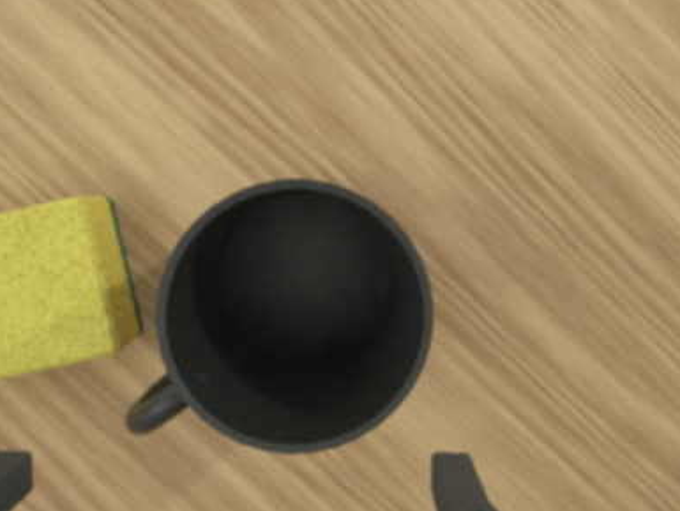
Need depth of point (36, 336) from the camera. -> It's about 265 millimetres away.
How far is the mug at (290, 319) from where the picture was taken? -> Around 302 millimetres.
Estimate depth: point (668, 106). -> 302 millimetres or so.
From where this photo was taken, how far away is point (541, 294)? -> 308 millimetres.
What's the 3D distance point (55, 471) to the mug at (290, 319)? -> Looks like 133 millimetres.
